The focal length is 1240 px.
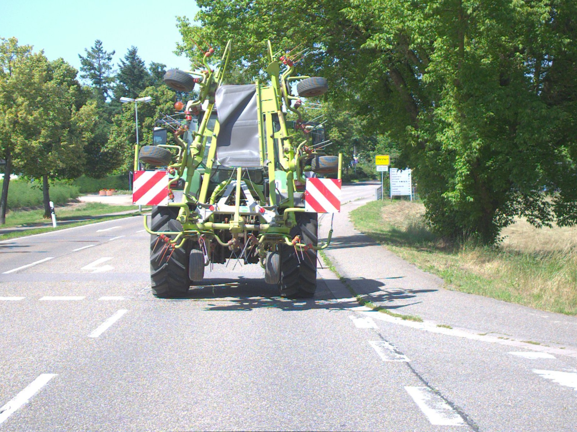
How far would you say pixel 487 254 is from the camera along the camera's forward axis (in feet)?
91.0

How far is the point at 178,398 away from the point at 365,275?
39.1 feet

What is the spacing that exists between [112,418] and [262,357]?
308 cm

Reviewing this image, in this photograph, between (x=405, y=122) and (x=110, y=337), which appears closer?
(x=110, y=337)

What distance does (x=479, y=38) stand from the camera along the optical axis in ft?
85.1

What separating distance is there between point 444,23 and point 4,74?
125 feet

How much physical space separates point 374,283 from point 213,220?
4.46m

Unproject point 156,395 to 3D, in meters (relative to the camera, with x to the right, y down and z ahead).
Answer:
(-0.95, 1.28, 8.89)

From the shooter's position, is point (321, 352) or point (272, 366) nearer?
point (272, 366)

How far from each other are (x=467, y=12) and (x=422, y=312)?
1065cm

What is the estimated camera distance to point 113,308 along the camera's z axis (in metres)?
15.3

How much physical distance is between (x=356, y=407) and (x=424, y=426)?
78 centimetres

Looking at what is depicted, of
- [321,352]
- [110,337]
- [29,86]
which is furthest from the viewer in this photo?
[29,86]

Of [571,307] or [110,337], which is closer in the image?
[110,337]

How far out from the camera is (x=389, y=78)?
3130 cm

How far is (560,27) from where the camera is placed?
79.1 ft

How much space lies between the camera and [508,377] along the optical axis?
400 inches

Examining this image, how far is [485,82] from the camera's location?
24634mm

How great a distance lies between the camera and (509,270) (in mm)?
23169

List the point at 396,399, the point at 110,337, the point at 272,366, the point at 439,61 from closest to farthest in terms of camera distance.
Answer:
the point at 396,399 → the point at 272,366 → the point at 110,337 → the point at 439,61

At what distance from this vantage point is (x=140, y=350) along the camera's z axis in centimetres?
1142

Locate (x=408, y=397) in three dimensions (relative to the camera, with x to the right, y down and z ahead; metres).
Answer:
(0.86, 1.30, 8.90)

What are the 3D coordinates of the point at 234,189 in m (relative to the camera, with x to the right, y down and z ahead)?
(-0.70, -0.34, 16.09)
